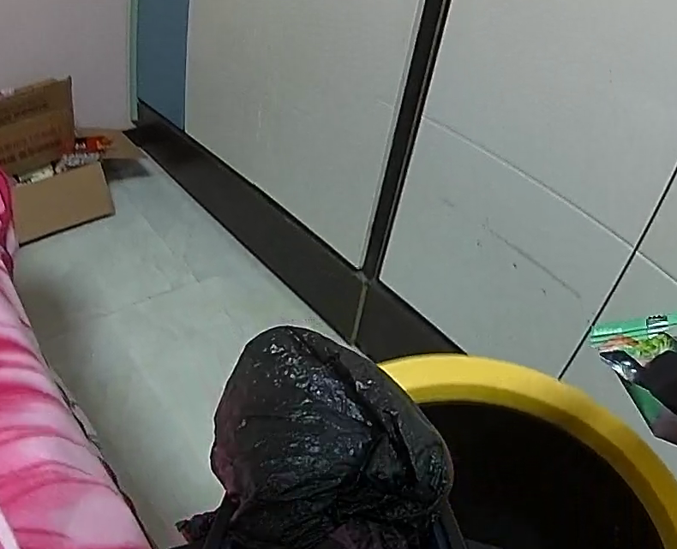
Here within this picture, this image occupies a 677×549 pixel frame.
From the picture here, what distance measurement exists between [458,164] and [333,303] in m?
0.450

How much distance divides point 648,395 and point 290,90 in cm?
92.8

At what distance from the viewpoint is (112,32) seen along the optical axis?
1.416m

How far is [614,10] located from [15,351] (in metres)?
0.641

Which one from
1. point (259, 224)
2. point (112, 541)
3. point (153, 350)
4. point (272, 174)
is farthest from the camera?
point (259, 224)

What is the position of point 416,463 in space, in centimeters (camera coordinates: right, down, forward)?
(1.5, 3.7, 9.8)

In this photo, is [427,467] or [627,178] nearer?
[427,467]

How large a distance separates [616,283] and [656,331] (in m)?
0.468

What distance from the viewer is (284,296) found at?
1.189 metres

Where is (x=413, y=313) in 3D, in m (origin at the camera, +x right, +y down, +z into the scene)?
(0.128, 0.066, 0.897)

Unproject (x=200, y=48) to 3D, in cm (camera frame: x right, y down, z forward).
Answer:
(-33.0, -56.4, 117.7)

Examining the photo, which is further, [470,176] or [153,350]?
[153,350]

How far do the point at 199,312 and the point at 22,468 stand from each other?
3.035ft

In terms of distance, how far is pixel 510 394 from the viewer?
312mm

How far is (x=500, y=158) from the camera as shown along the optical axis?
26.44 inches

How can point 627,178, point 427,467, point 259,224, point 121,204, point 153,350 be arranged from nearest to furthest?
1. point 427,467
2. point 627,178
3. point 153,350
4. point 259,224
5. point 121,204

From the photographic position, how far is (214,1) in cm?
107.1

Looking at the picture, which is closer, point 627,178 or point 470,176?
point 627,178

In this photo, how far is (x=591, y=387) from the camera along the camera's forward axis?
646 mm

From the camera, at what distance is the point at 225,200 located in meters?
1.309

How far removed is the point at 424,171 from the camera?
2.567 feet

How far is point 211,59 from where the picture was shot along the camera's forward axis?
115.5 cm

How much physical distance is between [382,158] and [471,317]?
291 mm
